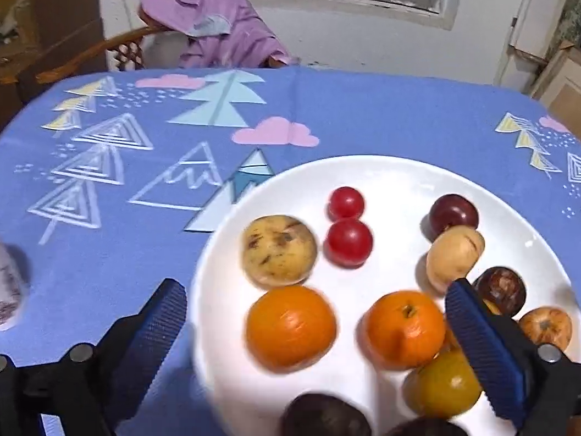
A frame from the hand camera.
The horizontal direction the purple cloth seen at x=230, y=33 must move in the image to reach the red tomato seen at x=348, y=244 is right.
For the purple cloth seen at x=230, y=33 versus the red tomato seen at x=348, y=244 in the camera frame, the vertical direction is up.
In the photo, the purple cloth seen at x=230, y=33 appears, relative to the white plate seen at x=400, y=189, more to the left.
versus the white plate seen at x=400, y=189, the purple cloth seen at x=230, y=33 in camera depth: farther
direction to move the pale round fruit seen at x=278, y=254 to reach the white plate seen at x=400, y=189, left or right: right
